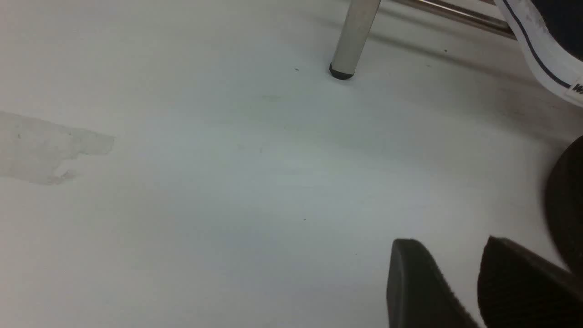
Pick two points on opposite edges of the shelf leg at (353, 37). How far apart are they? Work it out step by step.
Physical size: about 2.1 cm
Edges: (340, 33), (365, 41)
Apparent size = sqrt((365 - 340)^2 + (41 - 33)^2) = 26 px
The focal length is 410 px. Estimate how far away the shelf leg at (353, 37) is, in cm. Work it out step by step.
Distance from the camera = focal length * physical size / apparent size = 410 * 2.1 / 26 = 33.1 cm
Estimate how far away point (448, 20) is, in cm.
46.6
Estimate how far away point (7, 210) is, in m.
0.203
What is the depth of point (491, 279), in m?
0.107
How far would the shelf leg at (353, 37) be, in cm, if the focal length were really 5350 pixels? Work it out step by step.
Distance from the camera = focal length * physical size / apparent size = 5350 * 2.1 / 26 = 432.1 cm
